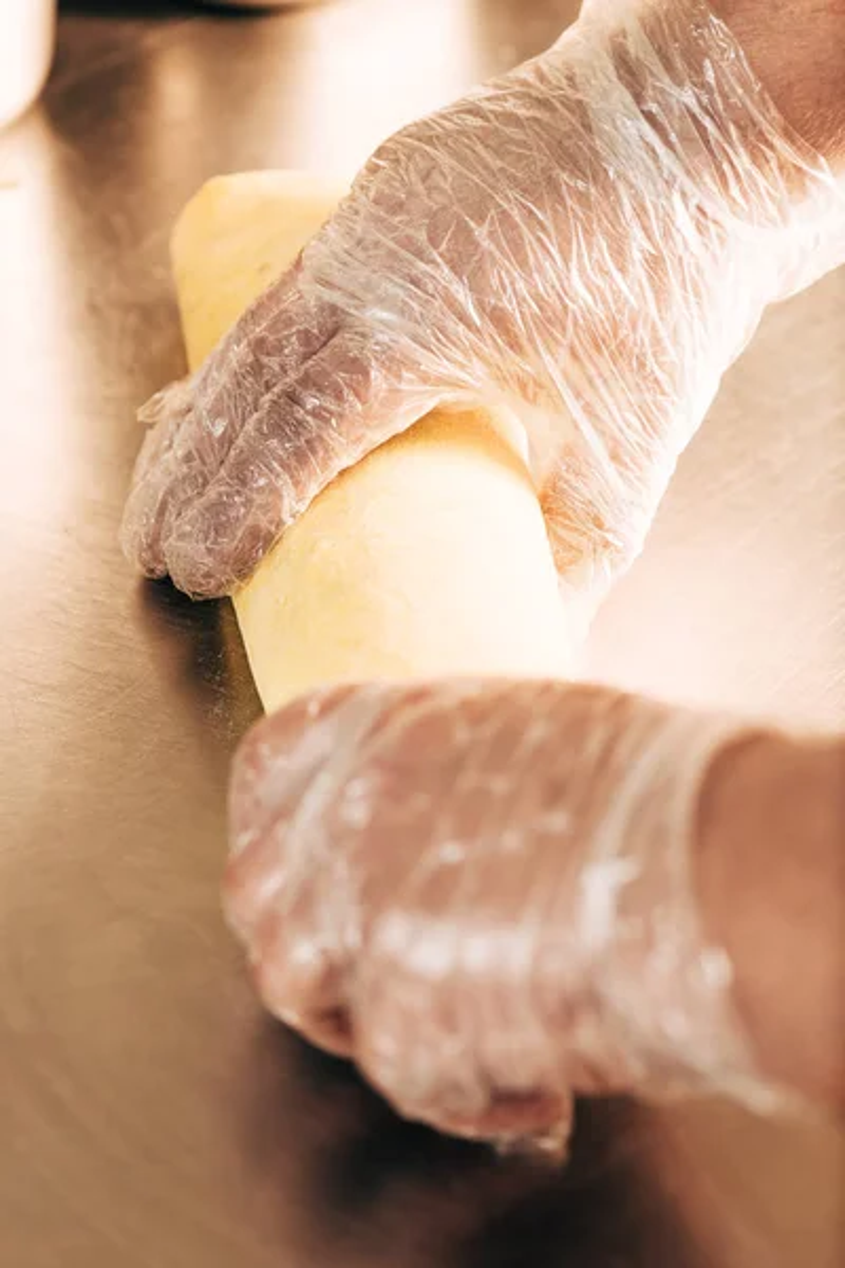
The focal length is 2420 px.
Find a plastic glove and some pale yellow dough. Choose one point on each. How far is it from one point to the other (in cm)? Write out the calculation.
Plastic glove: pixel (489, 894), depth ≈ 56.2 cm
Pale yellow dough: pixel (387, 514), depth ≈ 75.3 cm
Offset in the image plane ≈ 10.1 cm
Depth offset = 75.3 - 56.2 = 19.1 cm
Straight-line distance = √(offset in the image plane² + depth offset²) = √(10.1² + 19.1²) = 21.6 cm
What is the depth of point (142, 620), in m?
0.843
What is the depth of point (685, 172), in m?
0.782
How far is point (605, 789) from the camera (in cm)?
56.9
